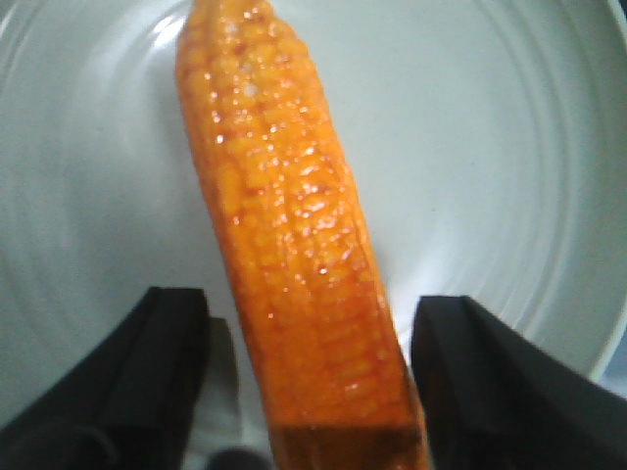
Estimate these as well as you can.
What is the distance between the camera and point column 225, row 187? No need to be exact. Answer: 11 cm
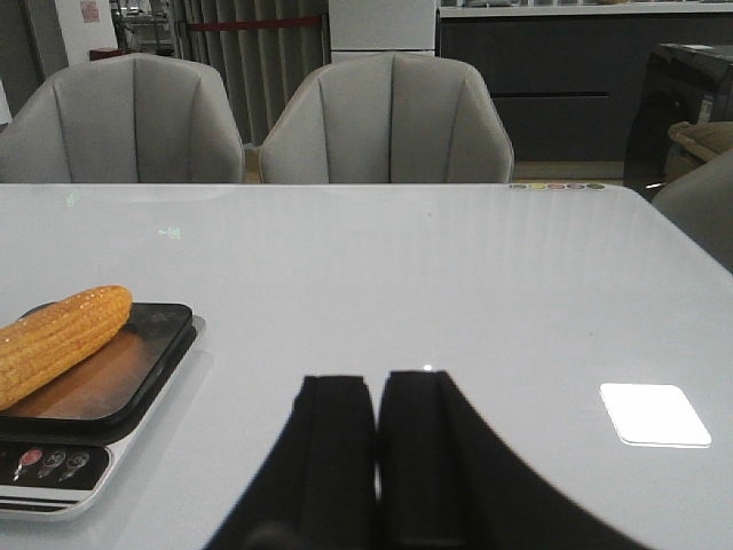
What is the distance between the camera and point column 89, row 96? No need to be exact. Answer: 117 cm
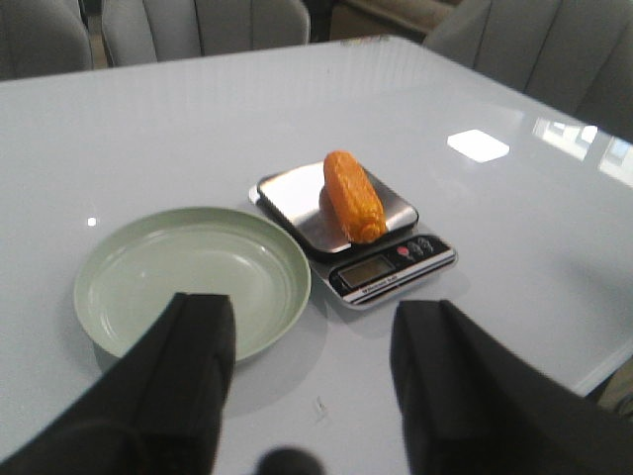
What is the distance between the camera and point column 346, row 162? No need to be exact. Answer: 52 cm
